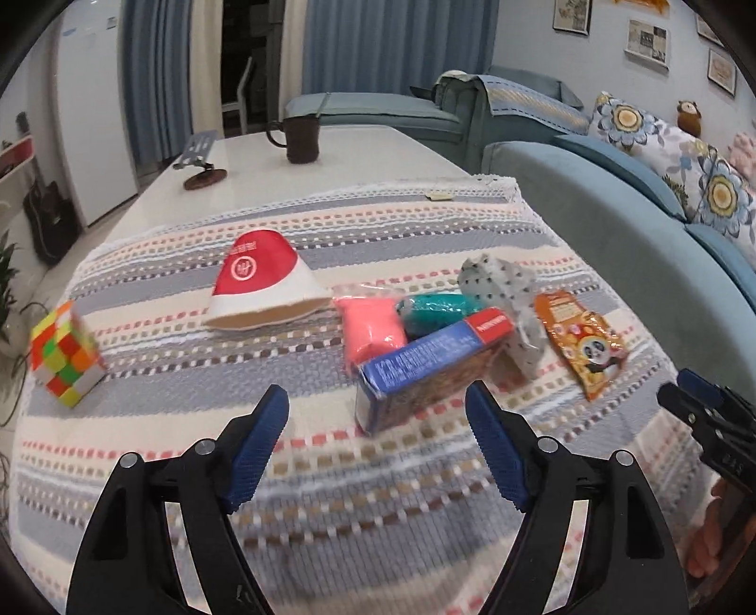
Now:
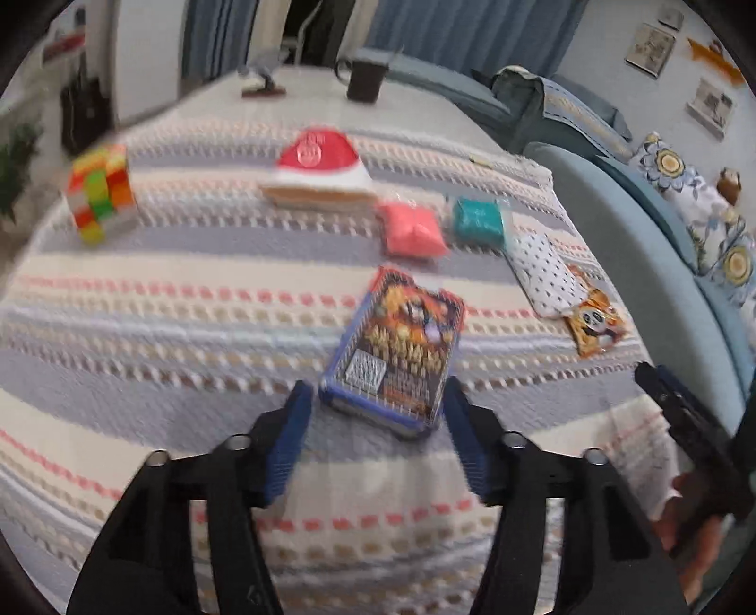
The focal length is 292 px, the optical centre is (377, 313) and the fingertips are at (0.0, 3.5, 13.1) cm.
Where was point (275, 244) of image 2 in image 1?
[233, 386]
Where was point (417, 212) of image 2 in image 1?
[372, 306]
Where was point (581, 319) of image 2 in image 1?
[583, 355]
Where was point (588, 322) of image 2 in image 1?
[590, 356]
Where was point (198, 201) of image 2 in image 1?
[153, 344]
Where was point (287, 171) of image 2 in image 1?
[226, 295]
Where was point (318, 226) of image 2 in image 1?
[272, 351]
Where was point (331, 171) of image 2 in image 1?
[270, 282]
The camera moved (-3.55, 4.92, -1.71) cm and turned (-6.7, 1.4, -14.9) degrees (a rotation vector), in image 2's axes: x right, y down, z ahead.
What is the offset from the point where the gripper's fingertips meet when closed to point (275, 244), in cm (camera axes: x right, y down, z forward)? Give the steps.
Match in image 1: (233, 386)
Lens distortion: too large to triangulate
Depth by eye ≈ 19.1 cm
Right of the camera ≈ -7.1 cm
Down from the camera ≈ -4.8 cm
Offset = (right, down, depth) − fingertips = (-7.1, -4.8, 19.1) − (0.0, 3.5, 13.1) = (-7.1, -8.3, 6.0) cm
Would the fingertips close on that exact spot? no
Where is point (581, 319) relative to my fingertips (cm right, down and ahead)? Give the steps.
Match in image 1: (583, 355)
Lens distortion: too large to triangulate
Depth by eye ≈ 22.2 cm
Right of the camera ≈ 18.9 cm
Down from the camera ≈ 0.6 cm
Offset = (right, down, depth) − fingertips = (18.9, 0.6, 22.2) − (0.0, 3.5, 13.1) = (18.9, -2.9, 9.1) cm
Would the fingertips close on that exact spot? no
